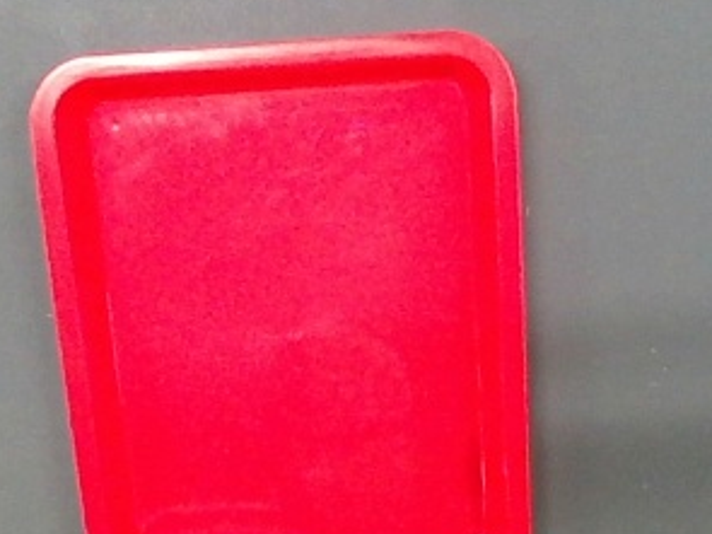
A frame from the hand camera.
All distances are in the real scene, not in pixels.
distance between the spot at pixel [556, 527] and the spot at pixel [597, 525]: 1 inch
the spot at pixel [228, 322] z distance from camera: 22 inches
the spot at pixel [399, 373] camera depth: 22 inches
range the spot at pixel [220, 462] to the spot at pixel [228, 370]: 2 inches
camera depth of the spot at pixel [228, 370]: 22 inches
